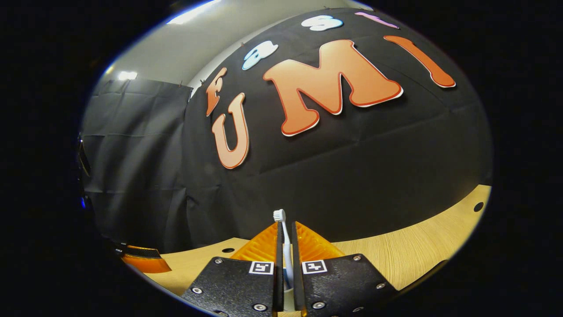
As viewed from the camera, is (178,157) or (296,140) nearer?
(296,140)

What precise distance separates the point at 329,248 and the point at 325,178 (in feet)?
0.907

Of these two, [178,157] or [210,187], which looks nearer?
[210,187]

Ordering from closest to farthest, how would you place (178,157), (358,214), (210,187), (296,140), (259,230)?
(358,214) < (296,140) < (259,230) < (210,187) < (178,157)

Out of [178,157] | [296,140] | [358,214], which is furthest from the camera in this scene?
[178,157]

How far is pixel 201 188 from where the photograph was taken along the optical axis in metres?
0.691

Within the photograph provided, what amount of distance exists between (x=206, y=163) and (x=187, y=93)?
0.832 meters

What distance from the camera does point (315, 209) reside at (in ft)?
1.205

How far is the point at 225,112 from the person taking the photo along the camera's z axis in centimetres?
60.0

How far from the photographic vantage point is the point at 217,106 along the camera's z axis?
65.2cm

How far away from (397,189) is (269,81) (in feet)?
1.805

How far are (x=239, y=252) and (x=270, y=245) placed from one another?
2.6 cm

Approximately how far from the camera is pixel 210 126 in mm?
696

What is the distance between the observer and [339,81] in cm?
29.3

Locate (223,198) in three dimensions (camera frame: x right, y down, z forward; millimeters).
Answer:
(-285, 191, 620)

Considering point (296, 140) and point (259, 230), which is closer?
point (296, 140)

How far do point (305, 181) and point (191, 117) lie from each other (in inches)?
36.37

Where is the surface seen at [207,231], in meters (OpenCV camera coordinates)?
(-0.448, 0.460, 0.657)

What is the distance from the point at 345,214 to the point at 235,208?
1.493 feet

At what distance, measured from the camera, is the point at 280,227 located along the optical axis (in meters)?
0.129

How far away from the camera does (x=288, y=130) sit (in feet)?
1.314

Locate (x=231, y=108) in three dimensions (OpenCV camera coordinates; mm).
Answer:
(-234, -277, 566)

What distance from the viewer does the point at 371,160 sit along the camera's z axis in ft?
0.921
